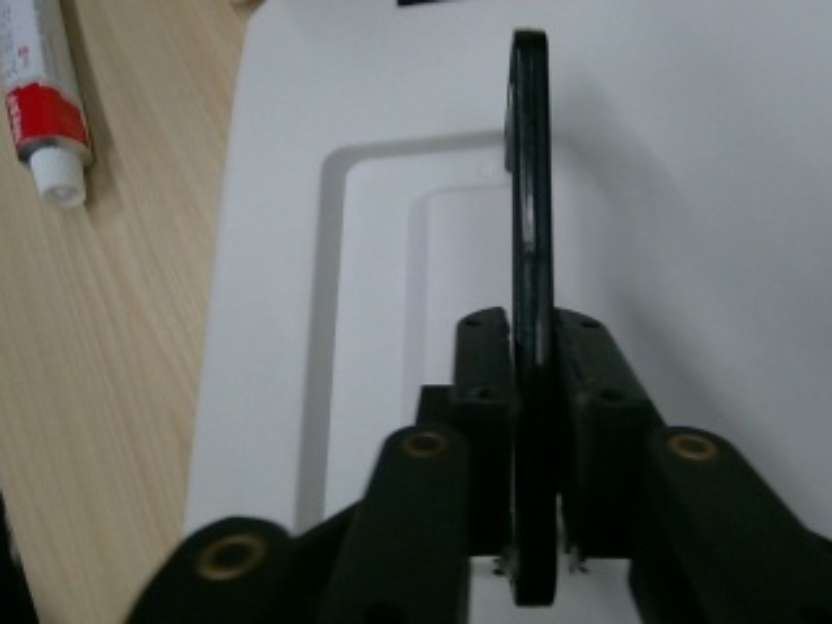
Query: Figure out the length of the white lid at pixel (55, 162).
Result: Around 0.020 m, longest side.
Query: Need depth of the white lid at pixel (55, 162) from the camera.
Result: Approximately 0.194 m.
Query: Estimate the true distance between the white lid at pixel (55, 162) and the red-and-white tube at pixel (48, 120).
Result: Around 0.016 m, point to point.
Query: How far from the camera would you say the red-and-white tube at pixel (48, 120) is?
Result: Close to 0.197 m.
